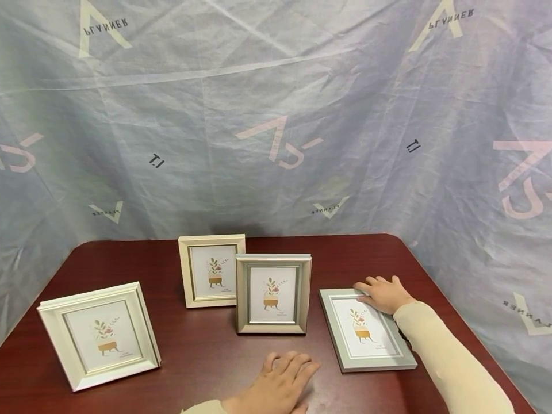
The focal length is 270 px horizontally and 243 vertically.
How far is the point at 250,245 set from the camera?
85.2 cm

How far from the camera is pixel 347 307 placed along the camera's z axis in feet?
2.119

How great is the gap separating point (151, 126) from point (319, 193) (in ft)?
1.500

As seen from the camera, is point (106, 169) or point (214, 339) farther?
point (106, 169)

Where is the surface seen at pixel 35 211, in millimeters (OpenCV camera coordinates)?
(-593, 12, 632)

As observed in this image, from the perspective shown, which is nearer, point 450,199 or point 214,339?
point 214,339

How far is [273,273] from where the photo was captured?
553 millimetres

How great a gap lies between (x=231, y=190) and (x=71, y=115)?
0.385 metres

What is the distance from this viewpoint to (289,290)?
567 mm

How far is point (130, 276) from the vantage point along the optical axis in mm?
711

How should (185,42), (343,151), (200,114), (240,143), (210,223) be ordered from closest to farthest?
(185,42), (200,114), (240,143), (343,151), (210,223)

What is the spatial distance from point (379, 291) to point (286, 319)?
0.696ft

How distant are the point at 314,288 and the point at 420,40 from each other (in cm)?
63.2

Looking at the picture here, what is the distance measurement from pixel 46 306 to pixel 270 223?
0.545 metres

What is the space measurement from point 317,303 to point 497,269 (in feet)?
1.230

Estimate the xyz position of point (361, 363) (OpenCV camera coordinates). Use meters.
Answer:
(0.161, 0.333, 0.533)

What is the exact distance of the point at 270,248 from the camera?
2.768ft

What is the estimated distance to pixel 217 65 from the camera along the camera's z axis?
19.13 inches

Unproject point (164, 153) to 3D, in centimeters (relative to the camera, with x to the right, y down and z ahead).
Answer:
(-25.5, -13.5, 60.6)

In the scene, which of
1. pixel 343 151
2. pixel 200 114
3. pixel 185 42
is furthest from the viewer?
pixel 343 151

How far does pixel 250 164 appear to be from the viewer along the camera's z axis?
636 mm

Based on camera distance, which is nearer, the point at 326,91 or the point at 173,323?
the point at 326,91

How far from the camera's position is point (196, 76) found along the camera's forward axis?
0.495m
